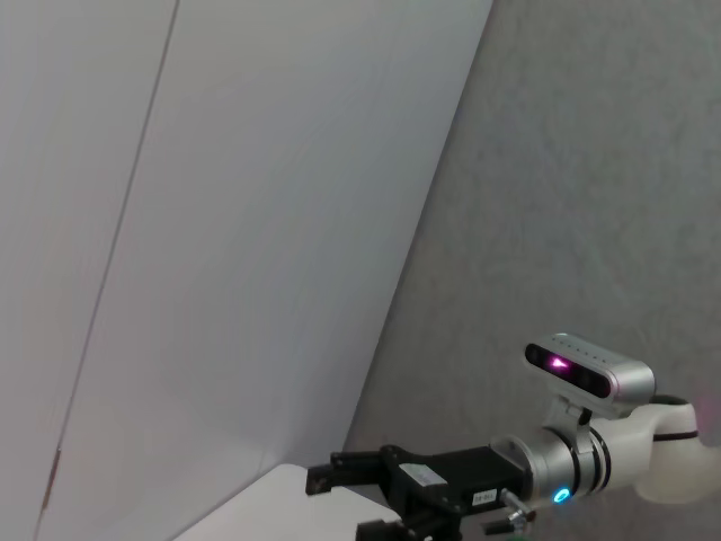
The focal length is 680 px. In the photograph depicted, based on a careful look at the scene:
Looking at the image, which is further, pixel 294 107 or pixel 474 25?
pixel 474 25

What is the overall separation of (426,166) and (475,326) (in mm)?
279

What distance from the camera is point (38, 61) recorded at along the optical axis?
36.1 centimetres

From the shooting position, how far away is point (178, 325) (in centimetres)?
56.6

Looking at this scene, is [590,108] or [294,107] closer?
[294,107]

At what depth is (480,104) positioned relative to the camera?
110.9 centimetres

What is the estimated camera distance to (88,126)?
407 mm

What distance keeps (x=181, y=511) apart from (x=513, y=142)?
29.18 inches

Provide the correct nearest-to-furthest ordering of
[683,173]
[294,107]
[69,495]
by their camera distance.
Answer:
[69,495], [294,107], [683,173]

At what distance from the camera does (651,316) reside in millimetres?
1054

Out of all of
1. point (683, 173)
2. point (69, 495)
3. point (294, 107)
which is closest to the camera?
point (69, 495)

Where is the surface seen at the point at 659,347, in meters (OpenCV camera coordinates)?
(0.466, 0.113, 1.054)

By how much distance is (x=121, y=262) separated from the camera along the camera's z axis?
18.62 inches

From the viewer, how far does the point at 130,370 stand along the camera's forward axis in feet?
1.718

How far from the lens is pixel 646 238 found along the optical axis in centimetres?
104.8

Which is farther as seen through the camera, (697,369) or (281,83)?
(697,369)

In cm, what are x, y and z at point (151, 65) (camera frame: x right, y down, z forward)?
(-12.8, -13.2, 44.0)

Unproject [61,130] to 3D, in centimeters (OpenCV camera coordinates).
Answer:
(-16.3, -8.0, 38.9)

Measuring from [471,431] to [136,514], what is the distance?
67.6 centimetres

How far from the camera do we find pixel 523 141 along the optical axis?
1092 mm

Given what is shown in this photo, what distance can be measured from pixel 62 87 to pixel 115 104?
4.3cm

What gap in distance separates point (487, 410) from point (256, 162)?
706 mm

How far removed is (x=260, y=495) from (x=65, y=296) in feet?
1.462
